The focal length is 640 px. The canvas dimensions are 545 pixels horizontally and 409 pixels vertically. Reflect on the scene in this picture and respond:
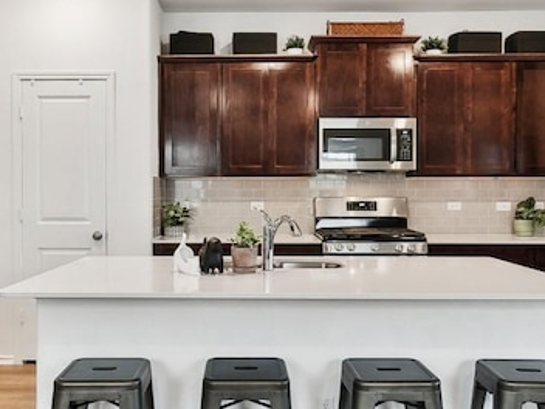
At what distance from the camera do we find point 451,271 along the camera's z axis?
2.93m

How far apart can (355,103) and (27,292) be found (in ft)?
10.9

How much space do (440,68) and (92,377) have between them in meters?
3.88

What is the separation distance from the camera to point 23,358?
4640 millimetres

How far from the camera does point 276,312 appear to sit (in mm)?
2613

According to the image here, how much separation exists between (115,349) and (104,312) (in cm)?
16

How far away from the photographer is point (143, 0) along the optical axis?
15.1ft

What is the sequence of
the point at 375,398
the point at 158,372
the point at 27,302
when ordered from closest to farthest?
the point at 375,398, the point at 158,372, the point at 27,302

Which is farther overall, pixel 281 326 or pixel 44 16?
pixel 44 16

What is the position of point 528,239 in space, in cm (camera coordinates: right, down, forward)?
(197, 27, 496)

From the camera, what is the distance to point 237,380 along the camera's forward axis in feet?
7.36

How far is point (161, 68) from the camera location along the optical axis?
505 cm

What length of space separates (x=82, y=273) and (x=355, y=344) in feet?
3.98

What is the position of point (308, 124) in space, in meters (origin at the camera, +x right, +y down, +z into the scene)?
(0.29, -0.63, 5.10)

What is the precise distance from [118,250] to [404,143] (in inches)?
91.9

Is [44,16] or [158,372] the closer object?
[158,372]

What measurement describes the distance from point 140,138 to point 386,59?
6.59 ft

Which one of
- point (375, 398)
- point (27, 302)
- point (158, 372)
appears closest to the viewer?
point (375, 398)

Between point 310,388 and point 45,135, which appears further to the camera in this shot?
point 45,135

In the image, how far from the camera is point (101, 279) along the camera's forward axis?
8.64ft

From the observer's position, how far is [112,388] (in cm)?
219

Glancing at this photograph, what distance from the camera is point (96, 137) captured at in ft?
15.2

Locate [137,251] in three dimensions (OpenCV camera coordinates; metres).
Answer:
(-0.98, 0.34, 4.64)
